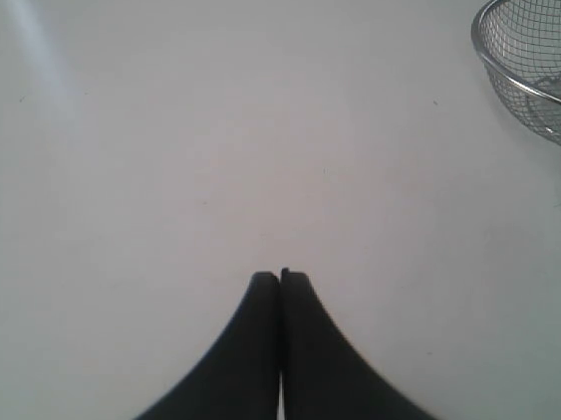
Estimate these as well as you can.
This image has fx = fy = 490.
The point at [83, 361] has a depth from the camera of 0.25 meters.
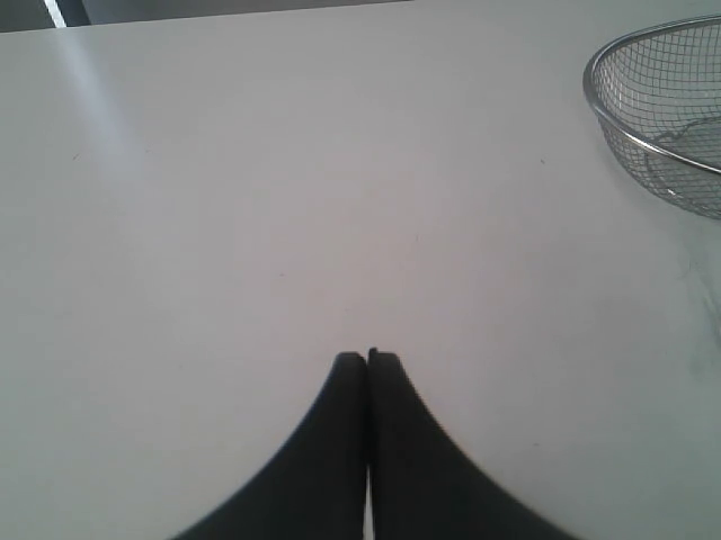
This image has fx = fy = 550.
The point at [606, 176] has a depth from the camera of 0.38 meters.
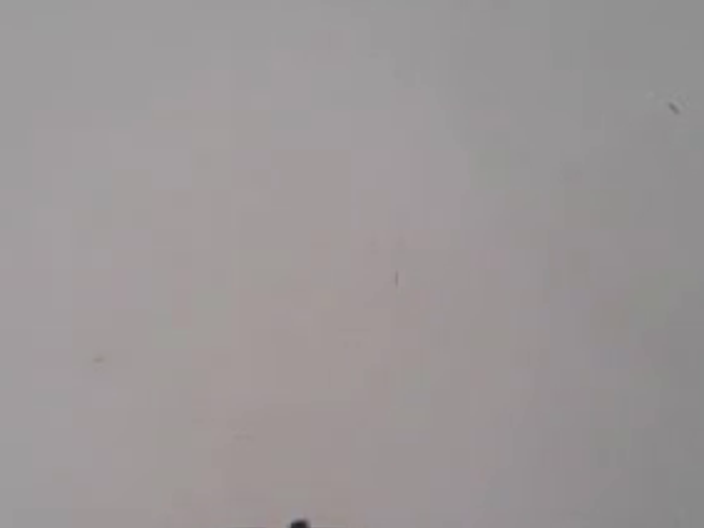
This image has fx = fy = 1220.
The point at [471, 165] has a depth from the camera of 0.38 meters.
